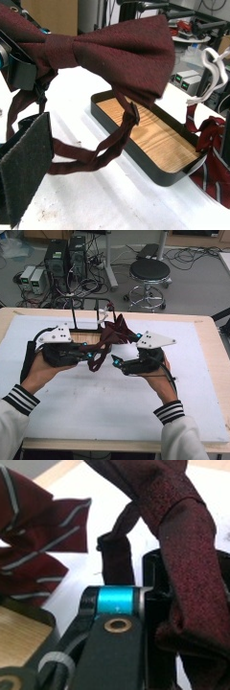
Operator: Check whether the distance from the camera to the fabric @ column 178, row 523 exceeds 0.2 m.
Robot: No.
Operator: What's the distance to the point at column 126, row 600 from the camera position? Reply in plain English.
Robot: Somewhere near 0.088 m.
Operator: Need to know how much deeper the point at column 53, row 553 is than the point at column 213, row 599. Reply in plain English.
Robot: Just about 0.312 m.
